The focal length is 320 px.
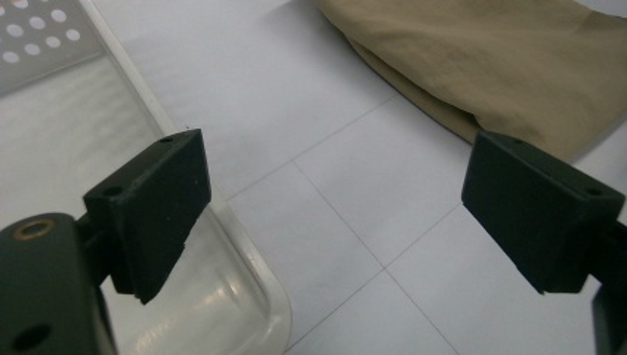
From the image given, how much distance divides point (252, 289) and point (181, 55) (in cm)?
20.4

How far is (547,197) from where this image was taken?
0.071 meters

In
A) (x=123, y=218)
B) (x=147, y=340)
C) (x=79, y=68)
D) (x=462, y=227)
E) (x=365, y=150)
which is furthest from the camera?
(x=79, y=68)

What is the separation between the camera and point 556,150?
0.681ft

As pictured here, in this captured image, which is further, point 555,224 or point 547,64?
point 547,64

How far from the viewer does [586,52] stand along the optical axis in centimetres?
23.6

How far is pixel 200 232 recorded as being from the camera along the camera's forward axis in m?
0.187

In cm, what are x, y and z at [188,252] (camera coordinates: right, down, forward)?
(-7.0, 4.3, 18.2)

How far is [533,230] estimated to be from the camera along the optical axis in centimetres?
7.5

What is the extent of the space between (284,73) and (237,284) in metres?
0.168

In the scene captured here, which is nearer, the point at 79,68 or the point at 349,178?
the point at 349,178

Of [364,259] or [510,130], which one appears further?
[510,130]

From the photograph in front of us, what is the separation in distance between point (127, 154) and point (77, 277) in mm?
185

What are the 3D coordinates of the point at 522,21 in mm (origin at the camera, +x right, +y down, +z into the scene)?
(168, -124, 253)

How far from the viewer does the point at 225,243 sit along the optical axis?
18.3 centimetres

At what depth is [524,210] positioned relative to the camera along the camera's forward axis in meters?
0.077

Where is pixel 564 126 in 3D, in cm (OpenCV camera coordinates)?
(16.9, -3.4, 21.3)

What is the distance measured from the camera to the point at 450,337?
16.5 cm

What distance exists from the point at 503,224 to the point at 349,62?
0.705 ft

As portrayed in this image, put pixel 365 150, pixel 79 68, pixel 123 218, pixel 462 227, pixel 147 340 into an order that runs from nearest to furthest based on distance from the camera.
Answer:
pixel 123 218
pixel 147 340
pixel 462 227
pixel 365 150
pixel 79 68

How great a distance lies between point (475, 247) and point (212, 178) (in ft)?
0.553

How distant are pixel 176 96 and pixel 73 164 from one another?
8.4 centimetres

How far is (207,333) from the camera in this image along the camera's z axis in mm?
162
